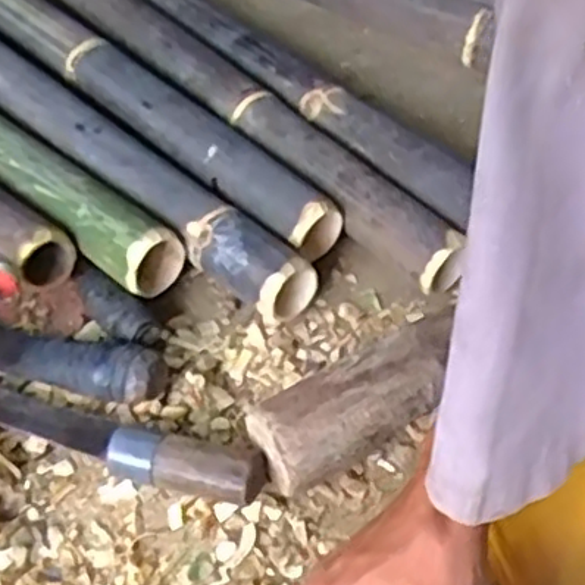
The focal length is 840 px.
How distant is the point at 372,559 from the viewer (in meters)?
0.355

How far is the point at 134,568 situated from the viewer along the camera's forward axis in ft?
1.868

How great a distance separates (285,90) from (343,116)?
0.227ft

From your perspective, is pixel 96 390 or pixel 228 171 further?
pixel 228 171

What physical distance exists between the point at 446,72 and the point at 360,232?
0.249 m

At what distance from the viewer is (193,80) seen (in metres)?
0.809

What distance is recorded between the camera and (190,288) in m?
0.721

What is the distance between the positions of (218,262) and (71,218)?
132mm

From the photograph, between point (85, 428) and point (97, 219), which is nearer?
point (85, 428)

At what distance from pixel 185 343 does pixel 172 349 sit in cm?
1.3

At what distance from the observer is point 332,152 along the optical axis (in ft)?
2.380

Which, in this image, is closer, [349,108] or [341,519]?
[341,519]

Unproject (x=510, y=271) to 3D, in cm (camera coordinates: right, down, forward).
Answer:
(6.6, -0.6, 25.2)

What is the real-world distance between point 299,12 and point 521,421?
0.722m

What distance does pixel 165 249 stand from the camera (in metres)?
0.683

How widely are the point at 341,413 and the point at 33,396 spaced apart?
24.8cm

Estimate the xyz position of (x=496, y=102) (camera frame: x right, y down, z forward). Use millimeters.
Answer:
(52, -48, 211)

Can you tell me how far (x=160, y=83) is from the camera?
802mm

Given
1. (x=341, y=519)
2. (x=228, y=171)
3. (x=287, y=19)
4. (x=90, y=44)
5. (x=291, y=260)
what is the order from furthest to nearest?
1. (x=287, y=19)
2. (x=90, y=44)
3. (x=228, y=171)
4. (x=291, y=260)
5. (x=341, y=519)

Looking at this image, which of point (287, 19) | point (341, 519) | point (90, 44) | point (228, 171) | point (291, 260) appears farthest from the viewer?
point (287, 19)

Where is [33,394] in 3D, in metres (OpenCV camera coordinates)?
(-0.201, 0.079, 0.656)

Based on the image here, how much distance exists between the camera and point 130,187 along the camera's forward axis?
72.5 centimetres

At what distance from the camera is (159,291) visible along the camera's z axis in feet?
2.293
